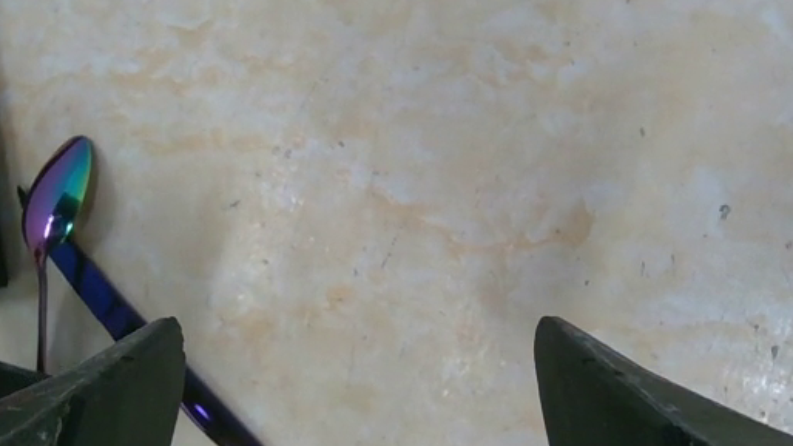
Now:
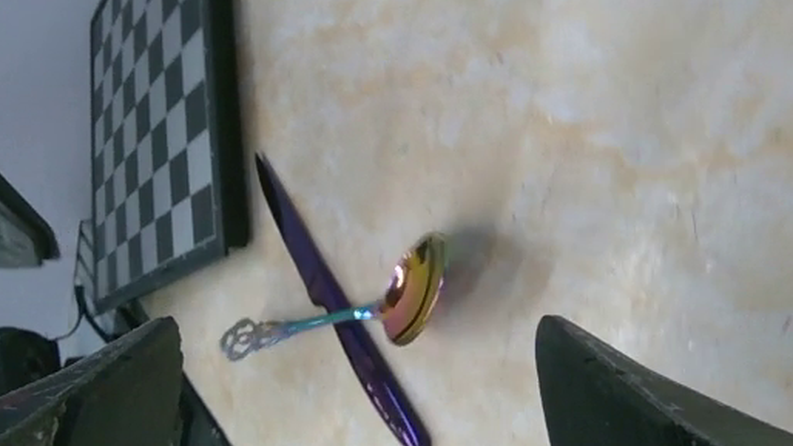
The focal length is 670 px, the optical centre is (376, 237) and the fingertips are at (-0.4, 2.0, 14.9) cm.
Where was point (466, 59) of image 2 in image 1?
[305, 138]
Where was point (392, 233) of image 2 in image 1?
[222, 279]
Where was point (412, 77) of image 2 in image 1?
[244, 143]
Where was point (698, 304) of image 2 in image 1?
[506, 337]
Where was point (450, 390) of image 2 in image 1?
[292, 412]
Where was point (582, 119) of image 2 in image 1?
[417, 203]
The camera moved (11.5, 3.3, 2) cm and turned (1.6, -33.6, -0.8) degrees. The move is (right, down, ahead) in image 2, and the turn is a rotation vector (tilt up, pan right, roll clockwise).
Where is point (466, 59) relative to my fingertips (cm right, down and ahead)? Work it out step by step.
Match in image 1: (305, 138)
Lens distortion: small
Without the rotation = (305, 138) rotated by (-1.6, 33.6, 0.8) degrees = (727, 149)
Shift in x = 727 − 466 = 261 px
Pixels from centre = 727 − 376 = 351 px
Depth = (focal length × move right − pixels from centre × move ahead) ÷ shift = (670 × 11.5 − 351 × 2) ÷ 261 = (7705 − 702) ÷ 261 = 7003 ÷ 261 = 26.8 cm
Right of the camera = (x − centre x) × depth ÷ focal length = (466 − 376) × 26.8 ÷ 670 = 3.6 cm
Down from the camera = (y − centre y) × depth ÷ focal length = (59 − 237) × 26.8 ÷ 670 = -7.1 cm
Offset = (right, down, depth) − fingertips = (3.6, -7.1, 26.8) − (-0.4, 2.0, 14.9) = (4.0, -9.1, 11.9) cm
Would closing now pinch that exact spot? no
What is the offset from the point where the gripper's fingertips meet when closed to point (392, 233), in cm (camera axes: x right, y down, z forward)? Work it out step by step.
Match in image 1: (222, 279)
Lens distortion: small
Without the rotation = (222, 279) rotated by (-1.6, 33.6, 0.8) degrees = (628, 301)
Shift in x = 628 − 392 = 236 px
Pixels from centre = 628 − 376 = 252 px
Depth = (focal length × move right − pixels from centre × move ahead) ÷ shift = (670 × 11.5 − 252 × 2) ÷ 236 = (7705 − 504) ÷ 236 = 7201 ÷ 236 = 30.5 cm
Right of the camera = (x − centre x) × depth ÷ focal length = (392 − 376) × 30.5 ÷ 670 = 0.7 cm
Down from the camera = (y − centre y) × depth ÷ focal length = (233 − 237) × 30.5 ÷ 670 = -0.2 cm
Offset = (right, down, depth) − fingertips = (0.7, -0.2, 30.5) − (-0.4, 2.0, 14.9) = (1.1, -2.2, 15.6) cm
Would closing now pinch that exact spot? no
